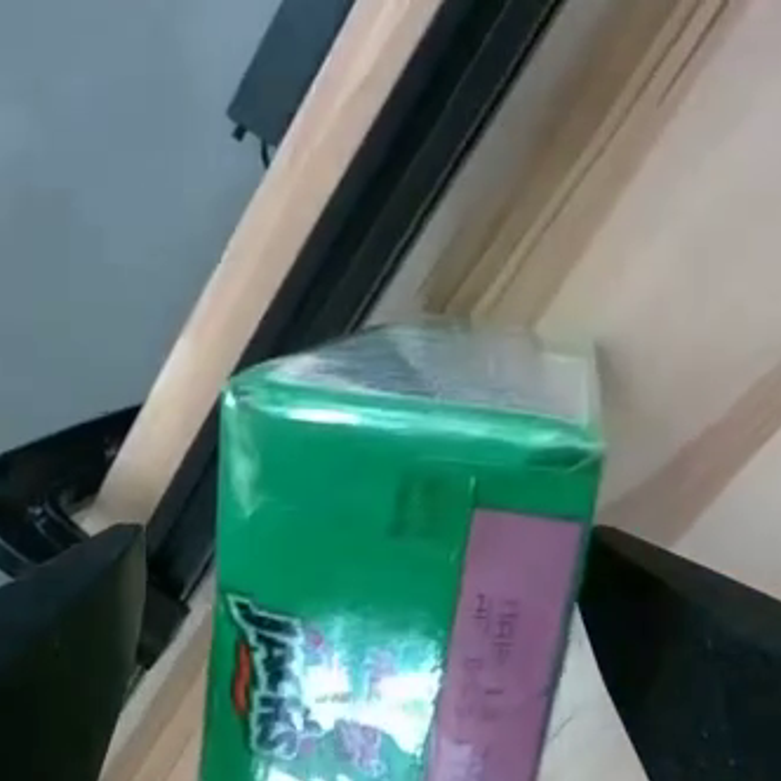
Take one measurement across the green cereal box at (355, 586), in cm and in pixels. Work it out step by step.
Actual size ≈ 4.1 cm
Endpoints: (217, 576), (576, 602)
Size in pixels = √((576 − 217)² + (602 − 576)²) = 360 px
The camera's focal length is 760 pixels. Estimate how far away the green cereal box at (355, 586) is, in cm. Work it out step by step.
Depth = focal length × actual size ÷ size in pixels = 760 × 4.1 ÷ 360 = 8.7 cm
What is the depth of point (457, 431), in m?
0.079
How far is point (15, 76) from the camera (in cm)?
122.2
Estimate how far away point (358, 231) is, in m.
0.184
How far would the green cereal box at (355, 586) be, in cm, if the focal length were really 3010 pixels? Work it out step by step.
Depth = focal length × actual size ÷ size in pixels = 3010 × 4.1 ÷ 360 = 34.3 cm
